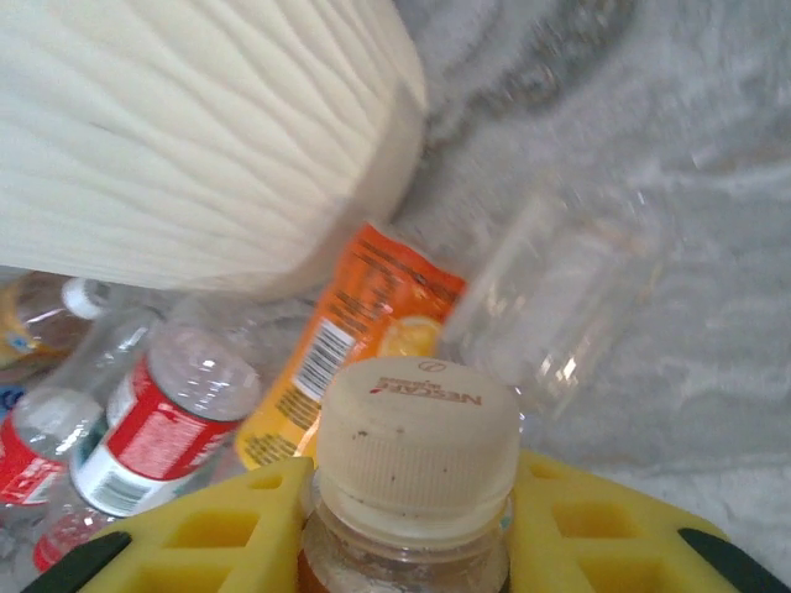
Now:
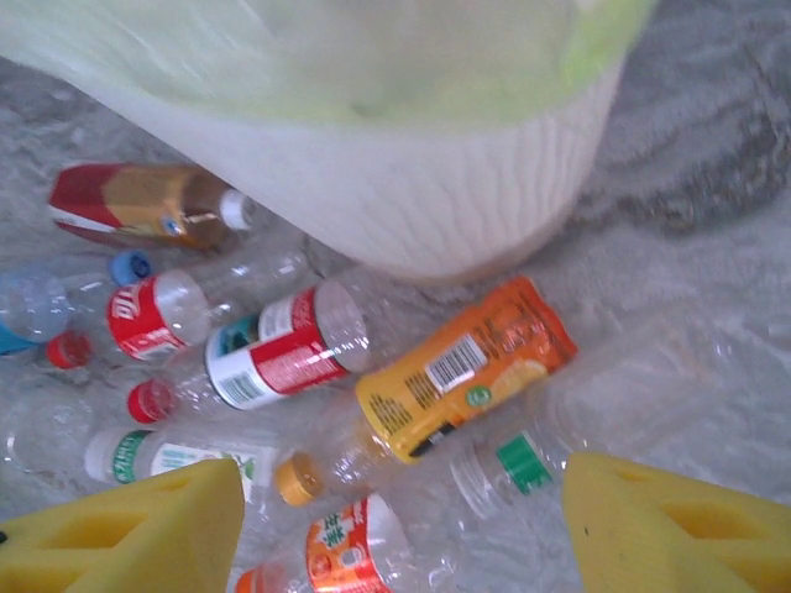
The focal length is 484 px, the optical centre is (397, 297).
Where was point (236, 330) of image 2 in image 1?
[92, 427]
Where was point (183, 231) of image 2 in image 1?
[35, 343]
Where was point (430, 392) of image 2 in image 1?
[307, 407]
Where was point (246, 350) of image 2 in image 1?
[102, 445]
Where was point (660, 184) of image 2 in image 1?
[505, 63]
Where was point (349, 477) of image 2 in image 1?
hidden
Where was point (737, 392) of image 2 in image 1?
[689, 250]
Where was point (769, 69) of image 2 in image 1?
out of view
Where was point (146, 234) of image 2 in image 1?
[5, 363]
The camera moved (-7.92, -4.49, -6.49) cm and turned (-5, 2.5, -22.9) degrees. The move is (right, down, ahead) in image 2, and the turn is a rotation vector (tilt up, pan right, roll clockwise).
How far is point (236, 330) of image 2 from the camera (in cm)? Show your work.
Match in image 1: (92, 427)
Lens distortion: small
Without the rotation = (92, 427) rotated by (5, -2.5, 22.9) degrees = (46, 252)
Parallax in x = 46 - 236 = -190 px
Pixels from centre = 46 - 397 = -351 px
Depth = (focal length · move right - pixels from centre · move ahead) / parallax = (484 · (-7.92) - (-351) · (-6.49)) / (-190) = (-3833.28 - 2277.99) / (-190) = -6111.27 / (-190) = 32.2 cm
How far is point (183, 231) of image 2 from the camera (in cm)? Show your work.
Match in image 1: (35, 343)
Lens distortion: small
Without the rotation = (35, 343) rotated by (5, -2.5, 22.9) degrees = (18, 148)
Parallax in x = 18 - 183 = -165 px
Pixels from centre = 18 - 397 = -379 px
Depth = (focal length · move right - pixels from centre · move ahead) / parallax = (484 · (-7.92) - (-379) · (-6.49)) / (-165) = (-3833.28 - 2459.71) / (-165) = -6292.99 / (-165) = 38.1 cm
